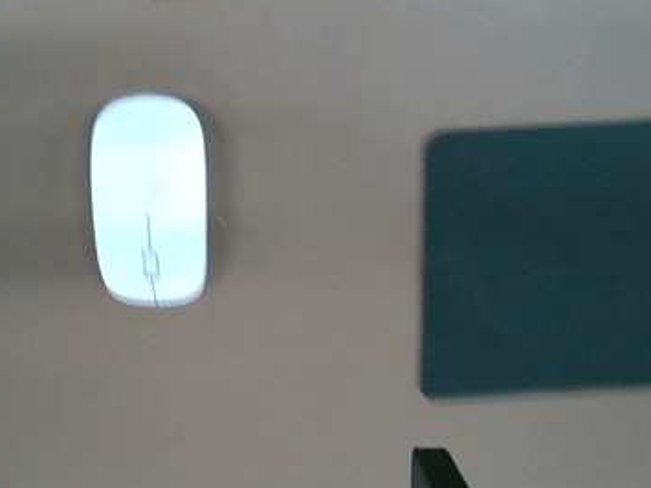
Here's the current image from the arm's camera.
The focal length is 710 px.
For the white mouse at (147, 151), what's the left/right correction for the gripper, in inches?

left: 1.7 in

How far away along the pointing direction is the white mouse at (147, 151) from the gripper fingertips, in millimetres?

about 205 mm

